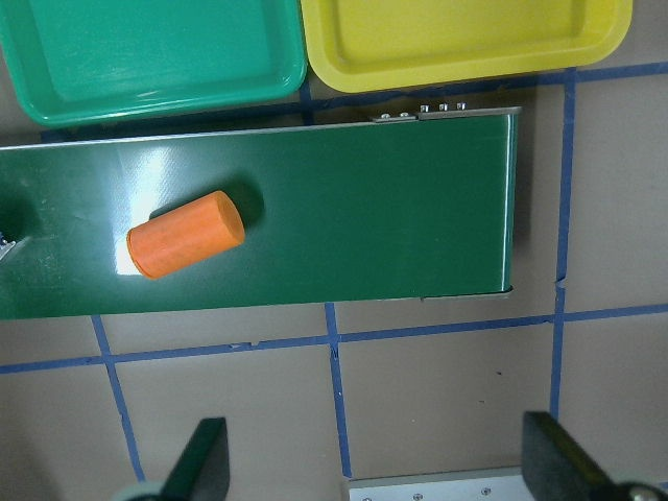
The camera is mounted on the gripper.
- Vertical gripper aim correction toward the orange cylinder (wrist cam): Up.
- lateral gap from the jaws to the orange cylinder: 114 mm left.
